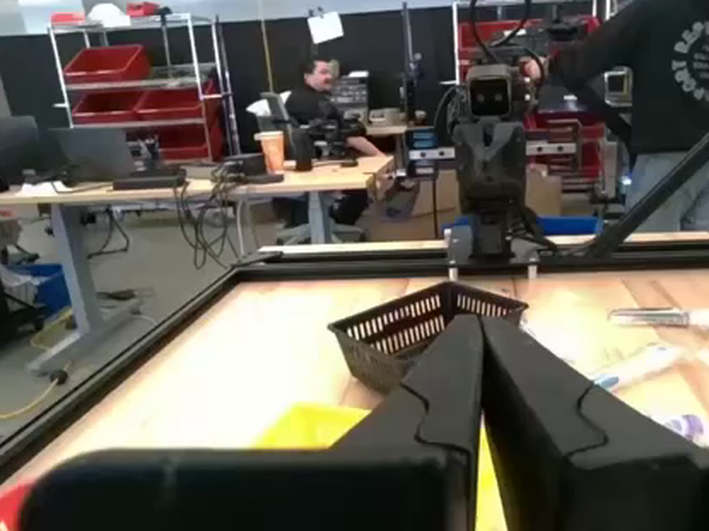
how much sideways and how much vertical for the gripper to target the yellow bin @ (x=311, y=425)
left: 94 mm, down: 189 mm
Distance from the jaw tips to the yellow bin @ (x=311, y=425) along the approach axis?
approximately 219 mm
